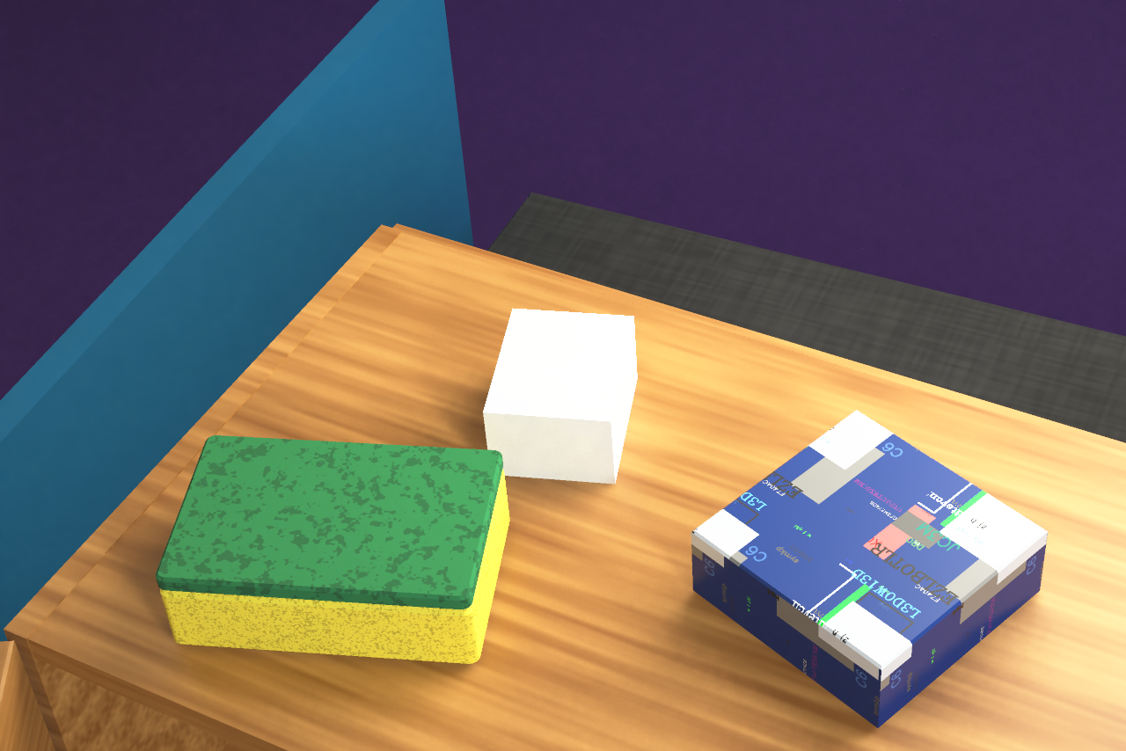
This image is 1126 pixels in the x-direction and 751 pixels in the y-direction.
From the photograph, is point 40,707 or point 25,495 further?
point 25,495

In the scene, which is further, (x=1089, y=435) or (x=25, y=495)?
(x=25, y=495)

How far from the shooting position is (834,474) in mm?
646

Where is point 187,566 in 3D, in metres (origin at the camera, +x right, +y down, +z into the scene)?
(-0.114, 0.058, 0.629)

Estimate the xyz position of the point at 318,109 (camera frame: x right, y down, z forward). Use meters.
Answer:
(-0.154, -0.167, 1.304)

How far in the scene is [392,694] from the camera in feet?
2.064

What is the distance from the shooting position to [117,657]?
2.122ft

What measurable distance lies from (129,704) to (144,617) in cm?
7.4

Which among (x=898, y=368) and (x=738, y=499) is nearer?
(x=738, y=499)

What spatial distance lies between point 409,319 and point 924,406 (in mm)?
189

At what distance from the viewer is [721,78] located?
3.168m

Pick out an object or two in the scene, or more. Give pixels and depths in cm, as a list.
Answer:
- block [562, 395]: 68.0 cm

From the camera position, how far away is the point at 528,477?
0.693m

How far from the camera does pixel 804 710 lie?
2.017ft

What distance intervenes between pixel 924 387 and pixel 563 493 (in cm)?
13.2

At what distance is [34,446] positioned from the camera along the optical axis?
1.117 metres

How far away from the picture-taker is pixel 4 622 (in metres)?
1.133

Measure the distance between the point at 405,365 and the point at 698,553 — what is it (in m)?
0.153
